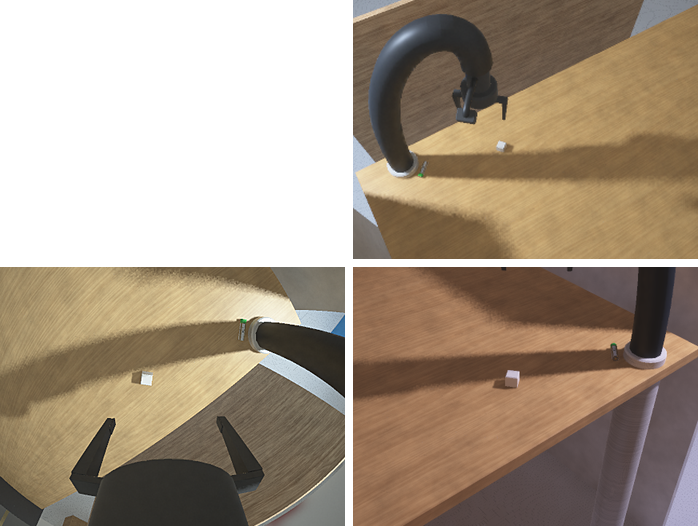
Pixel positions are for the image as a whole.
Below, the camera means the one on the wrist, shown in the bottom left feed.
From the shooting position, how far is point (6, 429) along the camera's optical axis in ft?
1.437

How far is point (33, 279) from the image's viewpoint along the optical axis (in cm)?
25.7

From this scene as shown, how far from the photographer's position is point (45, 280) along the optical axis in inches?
10.43

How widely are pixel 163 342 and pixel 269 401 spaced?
62.5 cm

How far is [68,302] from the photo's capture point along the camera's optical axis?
0.300 metres

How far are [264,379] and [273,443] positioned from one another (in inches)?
16.58

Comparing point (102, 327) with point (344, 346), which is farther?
point (102, 327)

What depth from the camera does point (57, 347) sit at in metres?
0.342

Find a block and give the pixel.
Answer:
(146, 378)

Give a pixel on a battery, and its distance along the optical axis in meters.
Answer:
(242, 330), 0.343 meters

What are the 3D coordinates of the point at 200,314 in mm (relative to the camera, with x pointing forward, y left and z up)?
(338, -63, 175)

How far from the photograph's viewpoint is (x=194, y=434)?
3.189 feet

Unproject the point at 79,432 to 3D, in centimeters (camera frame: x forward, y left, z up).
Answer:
(44.7, 27.1, -10.9)

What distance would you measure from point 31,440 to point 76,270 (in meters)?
0.569

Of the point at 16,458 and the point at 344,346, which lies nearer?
the point at 344,346

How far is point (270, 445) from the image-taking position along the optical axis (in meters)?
0.575

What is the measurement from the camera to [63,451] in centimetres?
47.9

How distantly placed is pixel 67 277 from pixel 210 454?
0.856 meters

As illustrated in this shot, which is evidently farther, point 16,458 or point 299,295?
point 16,458
